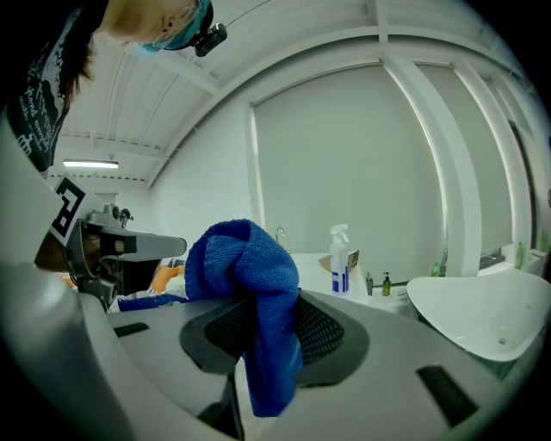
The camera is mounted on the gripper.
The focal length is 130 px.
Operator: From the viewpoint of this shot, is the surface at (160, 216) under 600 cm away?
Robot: Yes
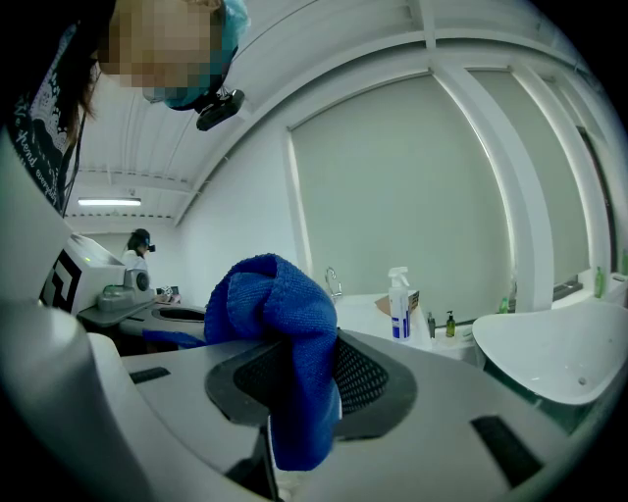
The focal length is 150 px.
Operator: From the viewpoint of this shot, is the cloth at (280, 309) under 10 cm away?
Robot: Yes
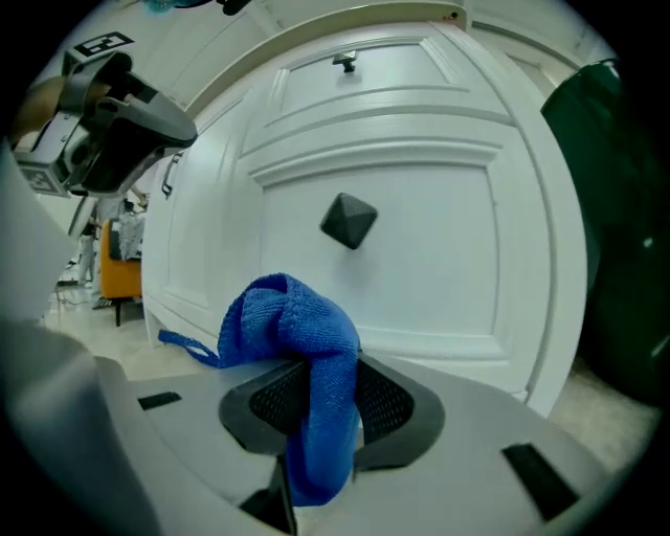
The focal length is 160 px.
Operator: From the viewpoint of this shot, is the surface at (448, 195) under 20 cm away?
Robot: Yes
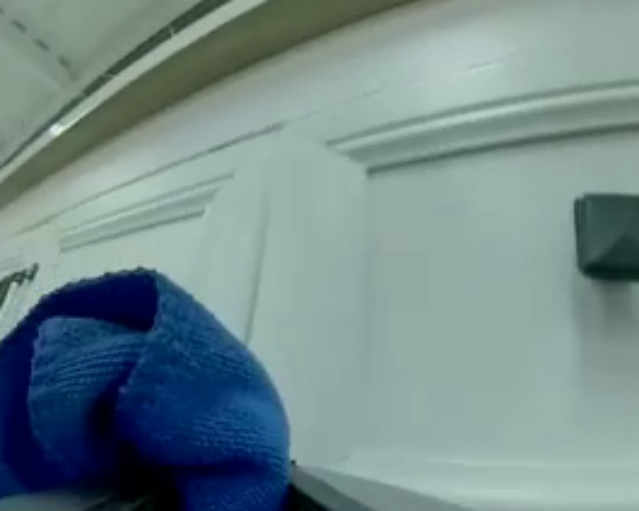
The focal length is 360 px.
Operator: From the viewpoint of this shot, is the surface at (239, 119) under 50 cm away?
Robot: Yes
